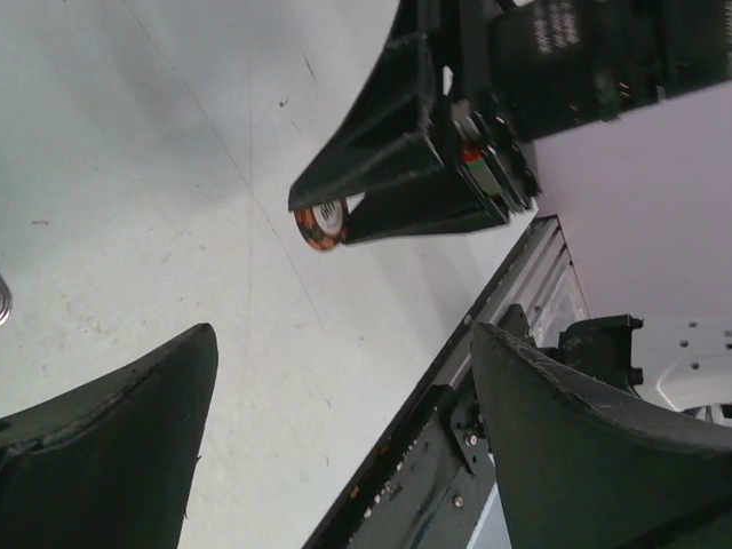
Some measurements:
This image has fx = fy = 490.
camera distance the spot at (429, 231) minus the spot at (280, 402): -6.1 centimeters
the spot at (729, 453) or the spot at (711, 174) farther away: the spot at (711, 174)
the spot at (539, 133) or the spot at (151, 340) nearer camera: the spot at (539, 133)
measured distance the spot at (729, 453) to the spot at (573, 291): 72.8 centimeters
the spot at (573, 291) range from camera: 72.7 centimeters
